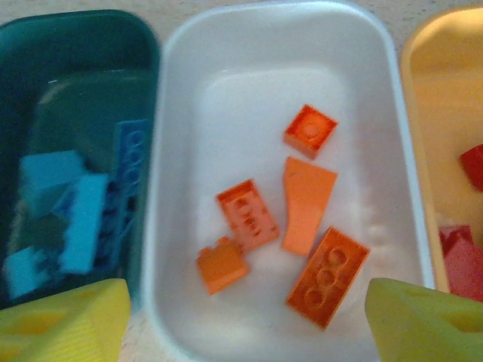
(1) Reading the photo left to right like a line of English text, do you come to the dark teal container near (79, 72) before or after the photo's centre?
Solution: before
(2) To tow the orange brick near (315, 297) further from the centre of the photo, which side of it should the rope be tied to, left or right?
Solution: right
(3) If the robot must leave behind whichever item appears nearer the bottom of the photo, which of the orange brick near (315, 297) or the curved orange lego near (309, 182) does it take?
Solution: the curved orange lego
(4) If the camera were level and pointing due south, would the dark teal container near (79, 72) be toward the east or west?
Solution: east
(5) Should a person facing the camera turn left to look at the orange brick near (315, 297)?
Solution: yes
